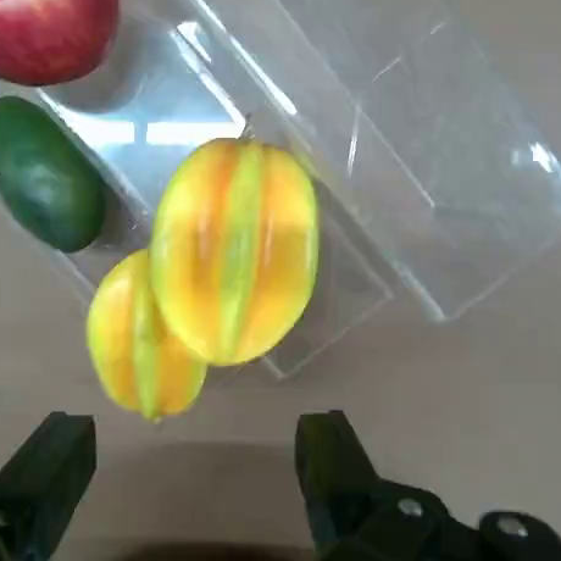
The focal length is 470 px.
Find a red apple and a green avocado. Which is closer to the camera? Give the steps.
Red apple: pixel (28, 29), depth ≈ 17.2 cm
Green avocado: pixel (50, 188), depth ≈ 25.7 cm
Comparison: 17.2 < 25.7
Closer to the camera: red apple
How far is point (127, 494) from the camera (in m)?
0.387
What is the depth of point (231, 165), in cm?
20.0
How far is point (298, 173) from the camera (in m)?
0.211
